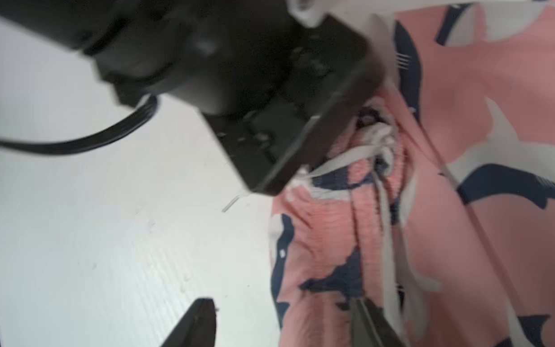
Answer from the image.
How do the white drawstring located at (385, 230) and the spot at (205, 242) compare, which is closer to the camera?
white drawstring located at (385, 230)
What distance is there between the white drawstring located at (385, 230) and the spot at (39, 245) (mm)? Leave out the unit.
218
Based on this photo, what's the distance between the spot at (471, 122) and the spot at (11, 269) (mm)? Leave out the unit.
305
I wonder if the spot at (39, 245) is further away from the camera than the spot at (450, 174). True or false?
True
